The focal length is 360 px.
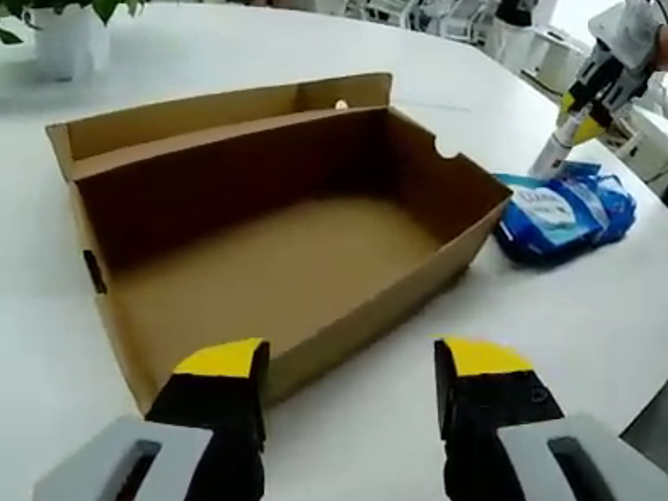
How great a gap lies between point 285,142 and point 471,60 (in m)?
0.916

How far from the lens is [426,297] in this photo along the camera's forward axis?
284mm

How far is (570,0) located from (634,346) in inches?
236.07

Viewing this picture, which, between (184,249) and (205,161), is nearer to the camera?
(205,161)

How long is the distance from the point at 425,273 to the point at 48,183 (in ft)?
1.178

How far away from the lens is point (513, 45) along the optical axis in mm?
3125

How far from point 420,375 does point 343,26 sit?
3.093 feet

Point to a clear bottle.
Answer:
(558, 142)

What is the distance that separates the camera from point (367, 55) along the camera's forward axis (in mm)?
709

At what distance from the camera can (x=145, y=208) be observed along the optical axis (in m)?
0.234

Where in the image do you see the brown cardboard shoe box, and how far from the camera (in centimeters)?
(283, 232), 31.0 centimeters

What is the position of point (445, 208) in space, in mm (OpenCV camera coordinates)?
(104, -37, 324)

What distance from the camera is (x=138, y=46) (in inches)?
20.84

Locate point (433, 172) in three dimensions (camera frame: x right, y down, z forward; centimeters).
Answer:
(9.2, -7.0, 31.7)

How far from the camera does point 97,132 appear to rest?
28.9 centimetres

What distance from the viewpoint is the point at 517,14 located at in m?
2.714

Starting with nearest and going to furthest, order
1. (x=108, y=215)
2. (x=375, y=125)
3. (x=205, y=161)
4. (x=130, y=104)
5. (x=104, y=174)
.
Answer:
(x=104, y=174) < (x=108, y=215) < (x=205, y=161) < (x=375, y=125) < (x=130, y=104)

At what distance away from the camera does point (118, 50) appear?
0.507 meters

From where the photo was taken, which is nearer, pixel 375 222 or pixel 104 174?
pixel 104 174
